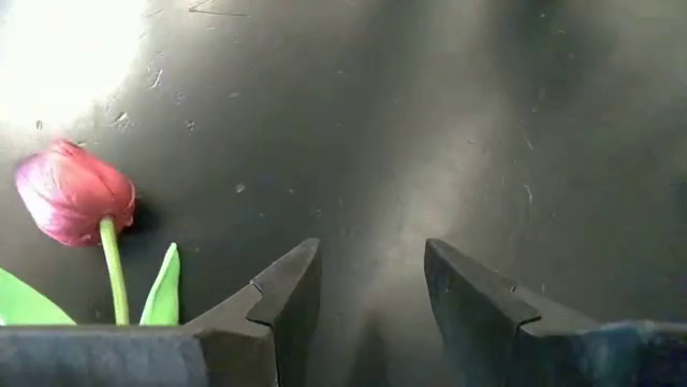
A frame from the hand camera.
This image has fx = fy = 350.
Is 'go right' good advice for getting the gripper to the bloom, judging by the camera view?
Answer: No.
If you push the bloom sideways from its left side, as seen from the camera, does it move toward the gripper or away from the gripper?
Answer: Toward the gripper.
